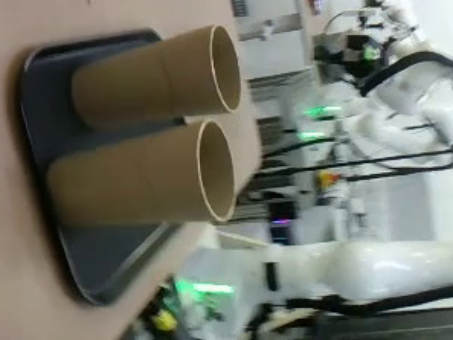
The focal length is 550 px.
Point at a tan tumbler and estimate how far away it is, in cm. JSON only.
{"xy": [170, 174], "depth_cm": 42.2}
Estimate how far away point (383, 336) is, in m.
4.007
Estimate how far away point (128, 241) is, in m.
0.628
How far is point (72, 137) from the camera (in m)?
0.513
